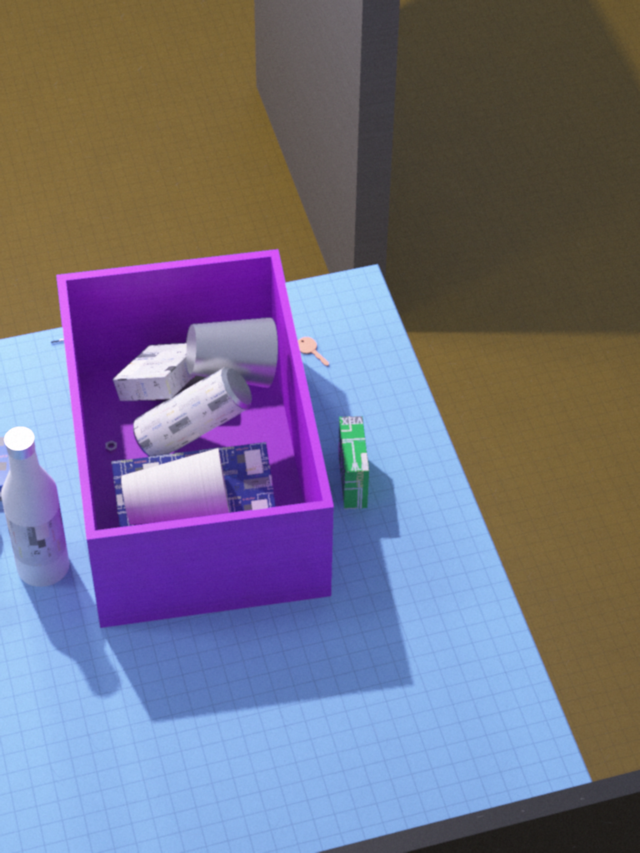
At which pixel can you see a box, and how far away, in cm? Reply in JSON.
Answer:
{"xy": [154, 374], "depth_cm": 210.4}

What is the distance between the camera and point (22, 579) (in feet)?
6.899

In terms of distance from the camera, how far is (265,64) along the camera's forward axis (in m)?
3.814

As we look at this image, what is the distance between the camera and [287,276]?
3624 millimetres

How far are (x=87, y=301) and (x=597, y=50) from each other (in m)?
2.158

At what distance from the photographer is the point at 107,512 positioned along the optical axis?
216.1cm

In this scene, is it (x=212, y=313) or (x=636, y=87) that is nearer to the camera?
(x=212, y=313)

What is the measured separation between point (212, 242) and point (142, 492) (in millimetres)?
1716

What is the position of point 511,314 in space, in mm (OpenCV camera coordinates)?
(365, -214, 3567)

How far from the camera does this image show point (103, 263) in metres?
3.641

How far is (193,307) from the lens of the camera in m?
2.236

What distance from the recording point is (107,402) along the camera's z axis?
226.4cm

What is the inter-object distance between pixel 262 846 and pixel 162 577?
1.007ft

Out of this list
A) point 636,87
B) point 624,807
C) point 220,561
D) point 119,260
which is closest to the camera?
point 624,807

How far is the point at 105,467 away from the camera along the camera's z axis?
7.226 ft

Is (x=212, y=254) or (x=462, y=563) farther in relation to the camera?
(x=212, y=254)

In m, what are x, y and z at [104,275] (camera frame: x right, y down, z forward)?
(-0.250, -0.176, 2.168)

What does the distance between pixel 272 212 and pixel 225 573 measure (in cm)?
180.7
